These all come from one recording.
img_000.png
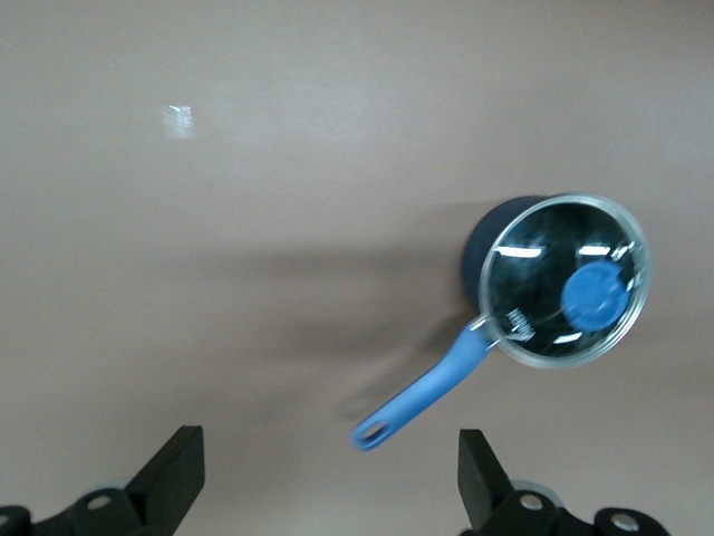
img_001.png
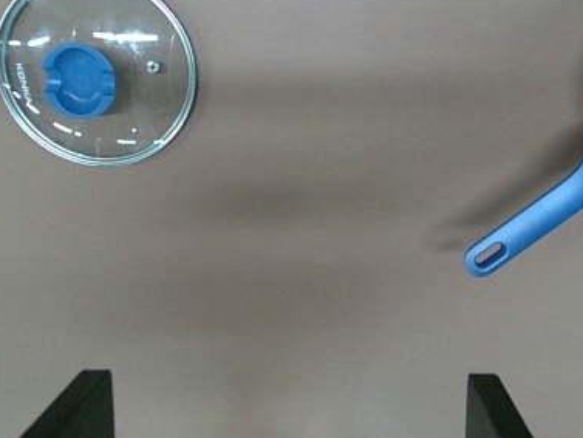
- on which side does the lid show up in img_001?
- Left
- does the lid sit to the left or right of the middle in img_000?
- Right
